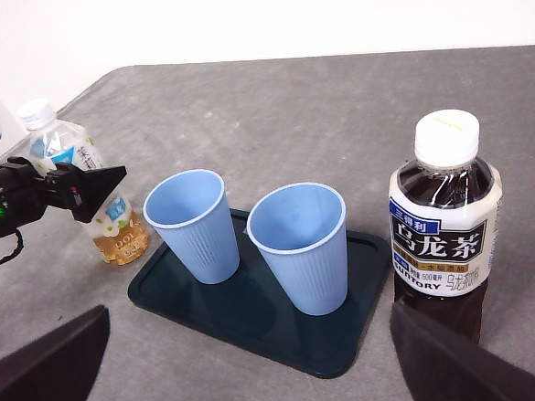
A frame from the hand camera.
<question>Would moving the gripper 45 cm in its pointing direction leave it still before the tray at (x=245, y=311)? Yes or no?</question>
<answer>No.</answer>
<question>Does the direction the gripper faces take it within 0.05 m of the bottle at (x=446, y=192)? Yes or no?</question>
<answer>No.</answer>
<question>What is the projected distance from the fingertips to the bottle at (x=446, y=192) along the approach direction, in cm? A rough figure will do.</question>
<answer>Approx. 10 cm.</answer>
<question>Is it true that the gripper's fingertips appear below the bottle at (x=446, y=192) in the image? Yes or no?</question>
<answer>Yes.</answer>
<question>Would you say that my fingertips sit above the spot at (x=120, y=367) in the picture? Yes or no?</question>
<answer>Yes.</answer>
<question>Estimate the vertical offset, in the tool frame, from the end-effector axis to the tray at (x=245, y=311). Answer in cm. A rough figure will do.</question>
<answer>Down by 16 cm.</answer>
